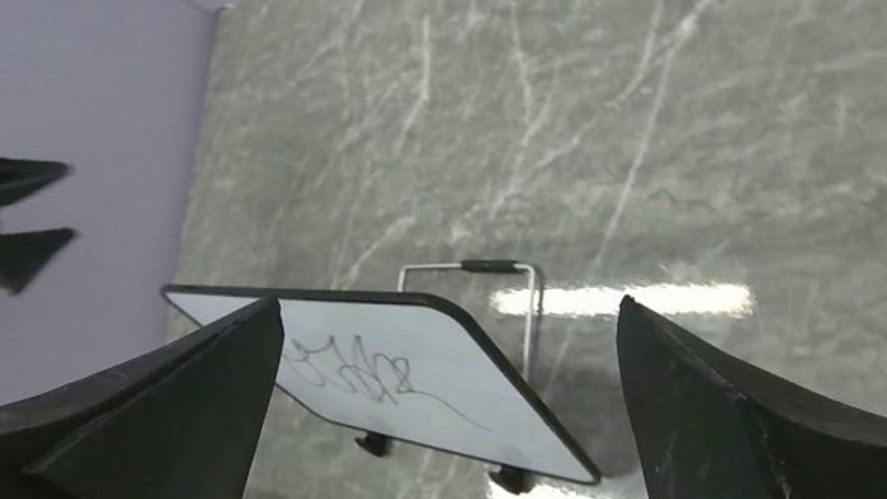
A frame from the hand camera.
**Question:** How much lateral travel brings the tool tip in line with the whiteboard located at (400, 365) (m)?
**Answer:** It comes to 0.036m left.

**Question:** Distance from the jaw tips to the black grip along the approach axis (m)?
**Answer:** Approx. 0.233m.

**Question:** Give the along-axis distance from the fingertip plane to the whiteboard. (in m)
**Answer:** Still 0.090m.

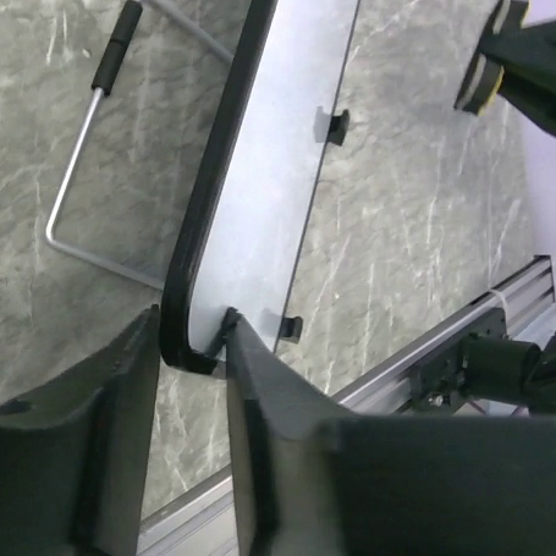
**Question:** How much lateral travel brings the tool tip in line with the black grip (m)?
**Answer:** It comes to 0.040m left.

**Question:** Distance from the jaw tips to the black grip along the approach axis (m)?
**Answer:** Approx. 0.184m.

